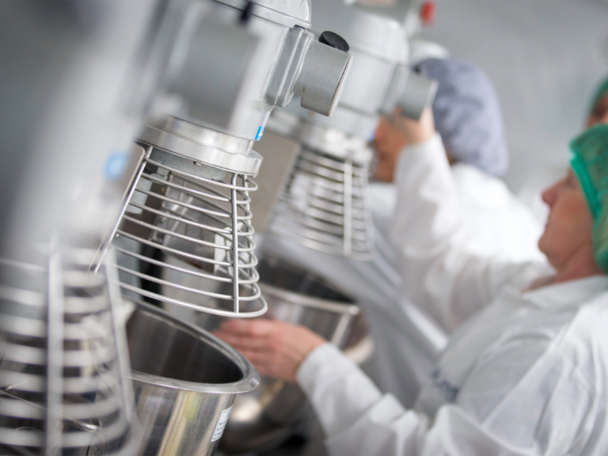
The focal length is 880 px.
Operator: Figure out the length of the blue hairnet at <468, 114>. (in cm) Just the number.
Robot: 30
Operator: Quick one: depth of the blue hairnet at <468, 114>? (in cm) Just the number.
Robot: 205
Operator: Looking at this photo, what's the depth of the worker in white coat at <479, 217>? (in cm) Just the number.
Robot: 207
